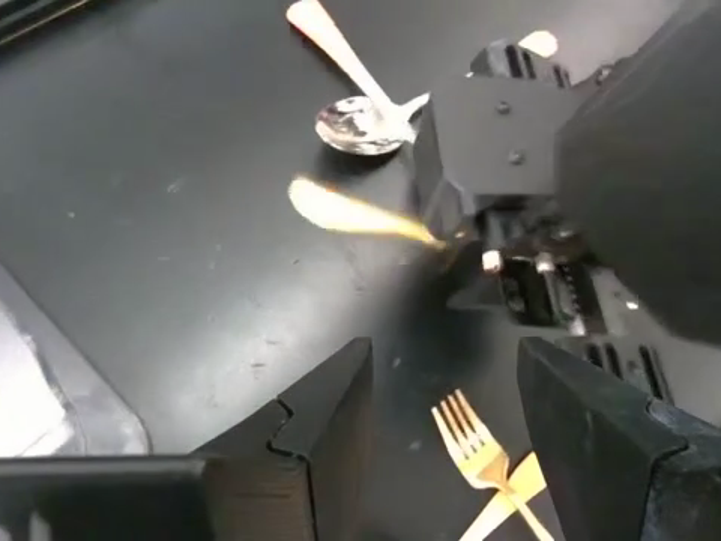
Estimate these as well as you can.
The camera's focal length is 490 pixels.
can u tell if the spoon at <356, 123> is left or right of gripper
left
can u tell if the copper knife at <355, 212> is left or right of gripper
left
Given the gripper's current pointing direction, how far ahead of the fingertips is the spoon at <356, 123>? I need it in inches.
7.5 inches
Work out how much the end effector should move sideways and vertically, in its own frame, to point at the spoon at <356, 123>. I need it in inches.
1.4 inches left; 1.7 inches up
